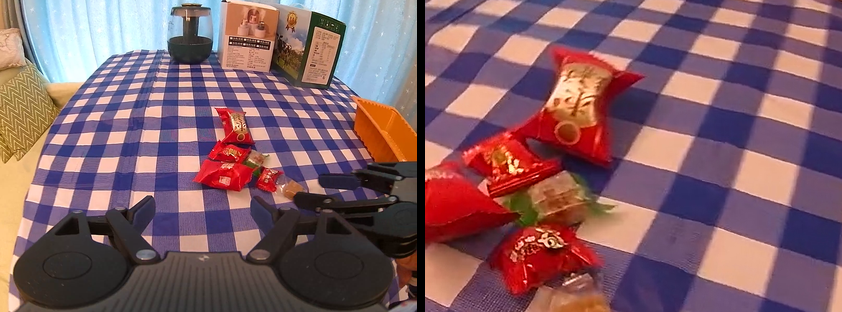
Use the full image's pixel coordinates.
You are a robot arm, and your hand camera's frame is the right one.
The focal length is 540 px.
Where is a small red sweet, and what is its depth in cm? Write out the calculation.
Position in the image: (542, 258)
Edge pixels: (496, 271), (584, 241)
Size in pixels = sqrt((584 - 496)^2 + (271 - 241)^2) = 93 px
Actual size ≈ 3.7 cm
Distance = focal length * actual size / size in pixels = 540 * 3.7 / 93 = 21.5 cm
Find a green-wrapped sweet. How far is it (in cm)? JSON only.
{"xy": [556, 200], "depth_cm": 22.7}
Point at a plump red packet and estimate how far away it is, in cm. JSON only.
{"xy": [449, 204], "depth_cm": 21.5}
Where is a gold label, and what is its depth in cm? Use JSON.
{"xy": [578, 114], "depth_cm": 25.5}
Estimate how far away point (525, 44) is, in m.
0.343
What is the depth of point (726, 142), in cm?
26.8
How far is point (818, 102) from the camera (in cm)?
29.1
